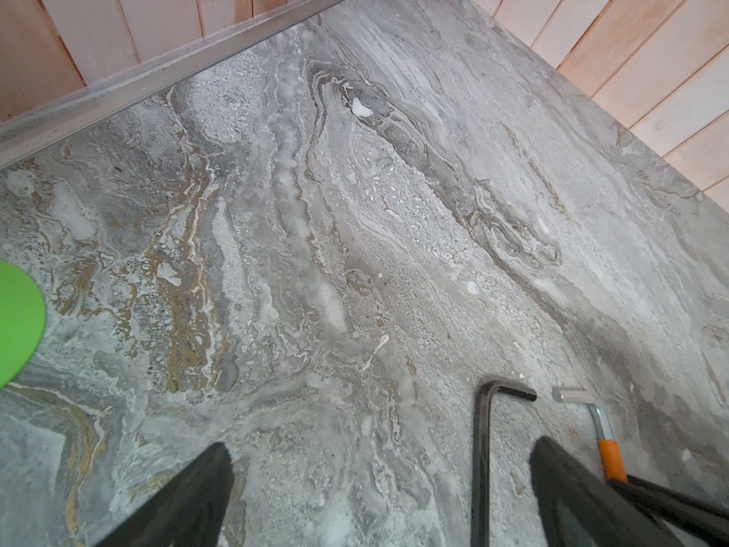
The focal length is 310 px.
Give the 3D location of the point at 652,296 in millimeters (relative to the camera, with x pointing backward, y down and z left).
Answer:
(-296, 22, -294)

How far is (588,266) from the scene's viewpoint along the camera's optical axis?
11.33 inches

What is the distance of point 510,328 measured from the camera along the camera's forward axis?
0.236m

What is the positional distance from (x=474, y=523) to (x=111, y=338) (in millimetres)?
225

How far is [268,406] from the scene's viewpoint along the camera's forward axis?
17.3cm

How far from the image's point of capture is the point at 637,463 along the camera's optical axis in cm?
21.9

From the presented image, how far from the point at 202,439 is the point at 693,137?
64.7 centimetres

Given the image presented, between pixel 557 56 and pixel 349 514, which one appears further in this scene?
pixel 557 56

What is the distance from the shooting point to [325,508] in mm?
161

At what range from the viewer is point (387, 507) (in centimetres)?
16.8

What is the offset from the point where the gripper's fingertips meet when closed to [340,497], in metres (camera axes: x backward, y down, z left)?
(-0.072, 0.060, 0.017)

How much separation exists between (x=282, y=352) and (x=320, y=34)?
29.2cm

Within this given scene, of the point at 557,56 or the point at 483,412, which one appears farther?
the point at 557,56

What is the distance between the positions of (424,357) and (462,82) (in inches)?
11.87

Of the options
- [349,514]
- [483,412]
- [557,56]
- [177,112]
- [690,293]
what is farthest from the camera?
[557,56]

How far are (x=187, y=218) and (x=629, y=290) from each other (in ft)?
1.281

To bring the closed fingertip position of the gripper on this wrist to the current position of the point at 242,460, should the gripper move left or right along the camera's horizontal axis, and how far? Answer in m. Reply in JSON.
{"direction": "left", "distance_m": 0.067}

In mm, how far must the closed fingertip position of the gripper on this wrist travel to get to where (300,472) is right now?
94

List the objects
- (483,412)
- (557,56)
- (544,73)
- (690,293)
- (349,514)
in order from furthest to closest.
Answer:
(557,56) → (544,73) → (690,293) → (483,412) → (349,514)

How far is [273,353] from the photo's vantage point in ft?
0.606

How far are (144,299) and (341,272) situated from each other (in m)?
0.115

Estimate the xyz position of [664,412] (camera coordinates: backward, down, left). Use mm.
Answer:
(-244, 110, -255)

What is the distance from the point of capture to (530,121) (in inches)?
14.06

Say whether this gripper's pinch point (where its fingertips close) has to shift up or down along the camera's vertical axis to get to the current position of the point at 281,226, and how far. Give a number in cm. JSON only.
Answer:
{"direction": "up", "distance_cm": 8.3}

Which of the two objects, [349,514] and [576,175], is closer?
[349,514]

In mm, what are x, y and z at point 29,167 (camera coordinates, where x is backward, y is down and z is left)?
(-192, -58, 195)

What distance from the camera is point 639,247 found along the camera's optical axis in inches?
12.67
